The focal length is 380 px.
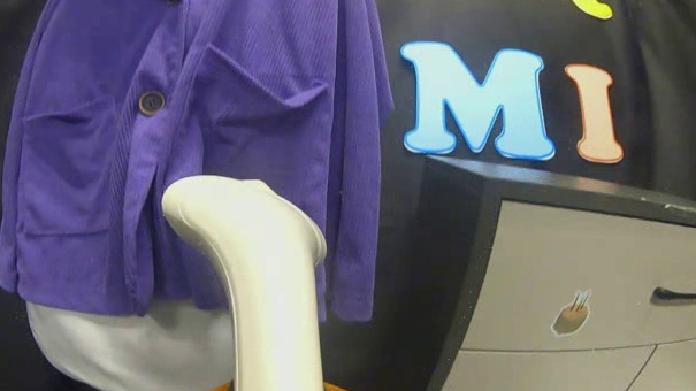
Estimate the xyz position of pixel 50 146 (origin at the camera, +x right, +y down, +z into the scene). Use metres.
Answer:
(-0.283, -0.063, 0.279)

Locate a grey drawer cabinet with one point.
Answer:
[611, 304]

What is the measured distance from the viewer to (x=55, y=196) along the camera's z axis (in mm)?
278

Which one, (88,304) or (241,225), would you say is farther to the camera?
(88,304)

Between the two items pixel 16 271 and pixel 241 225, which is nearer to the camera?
pixel 241 225

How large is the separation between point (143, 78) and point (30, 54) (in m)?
0.210

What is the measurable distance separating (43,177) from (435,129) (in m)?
0.734

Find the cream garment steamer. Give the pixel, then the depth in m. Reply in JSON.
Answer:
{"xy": [272, 370], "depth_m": 0.106}

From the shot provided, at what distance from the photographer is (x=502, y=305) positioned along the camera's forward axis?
11.79 inches

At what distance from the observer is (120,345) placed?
281 mm

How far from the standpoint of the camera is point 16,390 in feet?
1.756

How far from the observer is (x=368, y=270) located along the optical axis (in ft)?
1.042

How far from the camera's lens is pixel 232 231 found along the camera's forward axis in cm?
13.9

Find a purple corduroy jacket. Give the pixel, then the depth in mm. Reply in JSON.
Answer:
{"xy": [207, 107], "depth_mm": 262}

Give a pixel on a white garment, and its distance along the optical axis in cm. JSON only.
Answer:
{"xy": [140, 355], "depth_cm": 28.0}

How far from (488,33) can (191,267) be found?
2.919 ft

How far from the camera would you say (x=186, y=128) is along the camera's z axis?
0.259 m

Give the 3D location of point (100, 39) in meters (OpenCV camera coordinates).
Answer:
(-0.229, -0.184, 0.281)

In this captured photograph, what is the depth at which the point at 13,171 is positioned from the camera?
0.286 m

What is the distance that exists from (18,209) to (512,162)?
2.908 feet

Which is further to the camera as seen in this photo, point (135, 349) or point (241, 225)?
point (135, 349)
